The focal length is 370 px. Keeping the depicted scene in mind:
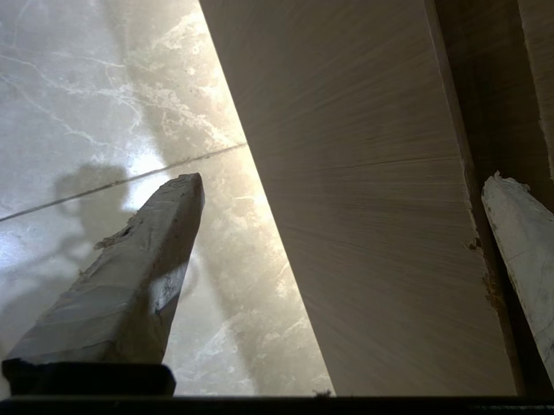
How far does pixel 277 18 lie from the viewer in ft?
0.734

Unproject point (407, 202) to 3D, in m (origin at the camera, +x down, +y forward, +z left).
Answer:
(-0.002, 0.172, -0.062)

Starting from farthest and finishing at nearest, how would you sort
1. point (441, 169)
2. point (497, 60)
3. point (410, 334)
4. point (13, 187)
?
point (13, 187)
point (410, 334)
point (441, 169)
point (497, 60)

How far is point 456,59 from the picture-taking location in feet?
0.423

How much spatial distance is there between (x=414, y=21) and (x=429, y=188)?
67mm

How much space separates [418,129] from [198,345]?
1.640 feet

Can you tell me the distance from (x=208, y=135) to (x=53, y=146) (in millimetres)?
192

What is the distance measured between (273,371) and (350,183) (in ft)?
1.552

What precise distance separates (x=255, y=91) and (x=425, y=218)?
0.182m

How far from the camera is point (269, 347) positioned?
1.940 ft

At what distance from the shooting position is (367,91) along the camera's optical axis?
0.171 meters

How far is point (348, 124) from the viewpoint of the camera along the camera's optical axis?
0.638ft

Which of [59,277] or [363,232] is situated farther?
[59,277]

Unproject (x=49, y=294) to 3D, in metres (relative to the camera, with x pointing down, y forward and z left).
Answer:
(0.111, 0.497, 0.286)

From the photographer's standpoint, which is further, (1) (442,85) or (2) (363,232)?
(2) (363,232)

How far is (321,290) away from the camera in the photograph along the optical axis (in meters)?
0.315

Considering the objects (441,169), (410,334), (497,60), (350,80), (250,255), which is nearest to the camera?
(497,60)

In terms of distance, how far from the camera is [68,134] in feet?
1.640

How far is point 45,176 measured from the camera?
1.619 ft

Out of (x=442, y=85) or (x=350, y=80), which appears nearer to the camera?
(x=442, y=85)

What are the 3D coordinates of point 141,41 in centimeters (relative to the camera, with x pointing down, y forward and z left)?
(-22.6, 52.5, 18.4)

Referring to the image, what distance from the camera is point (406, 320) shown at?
208mm

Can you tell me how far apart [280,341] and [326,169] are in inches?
17.22
